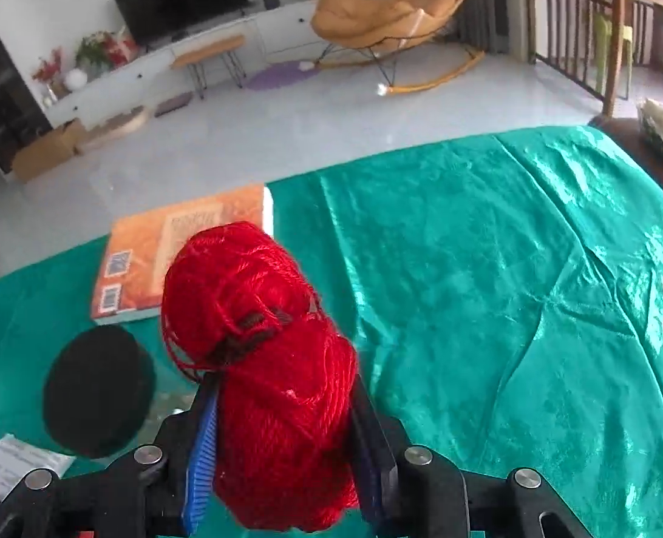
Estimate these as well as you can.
Now determine: pixel (436, 389) or pixel (122, 132), which is farther from the camera?

Pixel (122, 132) sits farther back.

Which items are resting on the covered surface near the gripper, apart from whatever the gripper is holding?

A book, a dark round object and a whitish packet or paper

Which one is more distant from the lens: the red yarn skein at (272, 371) or the green worktop at (527, 310)?

The green worktop lies farther out.

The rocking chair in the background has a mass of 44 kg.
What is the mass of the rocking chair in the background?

44 kg

i need the depth for pixel (354, 45)

I'd say 1497 millimeters.

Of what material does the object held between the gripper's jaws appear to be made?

It appears to be made of strands of yarn.

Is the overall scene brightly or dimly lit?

Brightly

i need the depth for pixel (317, 414)

Roughly 84 millimeters.

